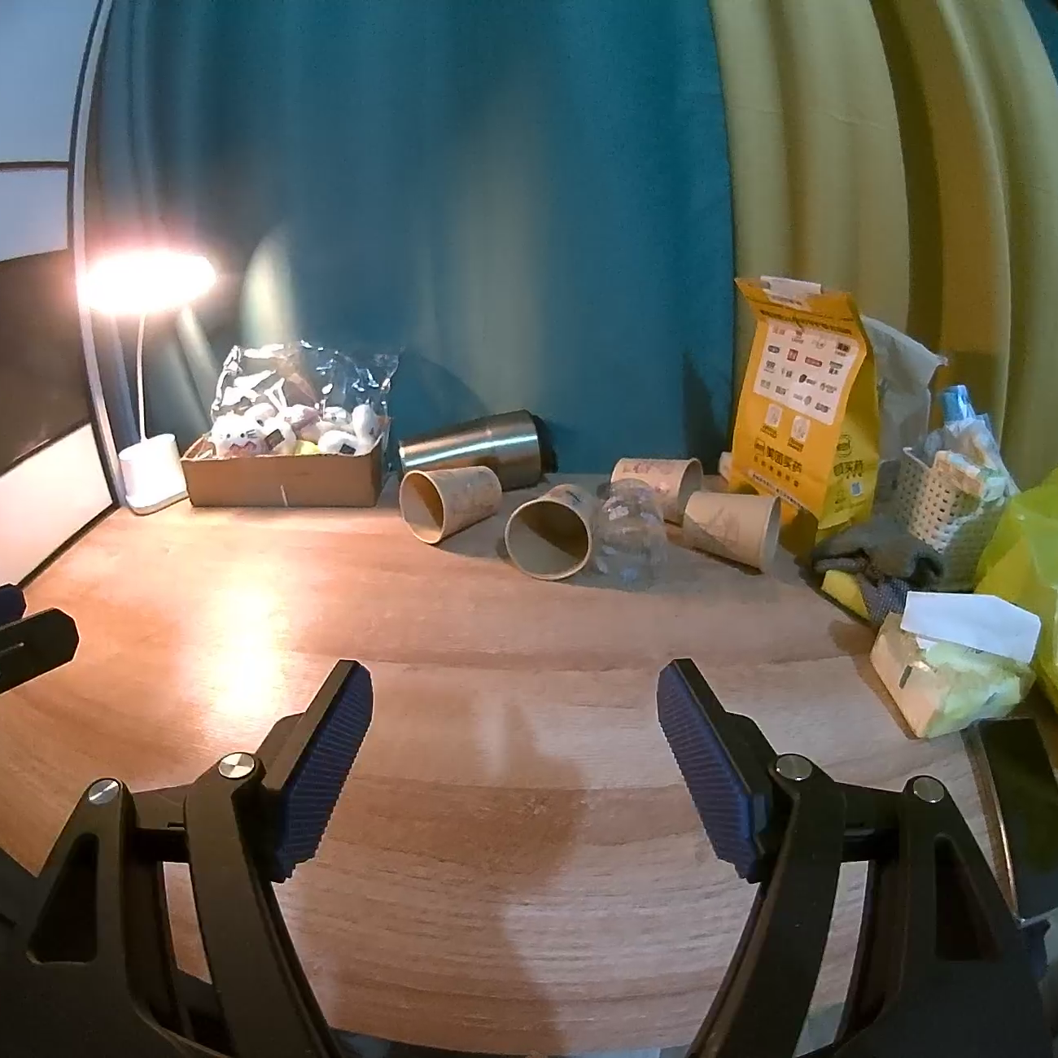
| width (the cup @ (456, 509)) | 5.9 centimetres |
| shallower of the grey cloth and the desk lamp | the grey cloth |
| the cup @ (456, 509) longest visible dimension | 10.0 centimetres |
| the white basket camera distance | 33.6 centimetres |
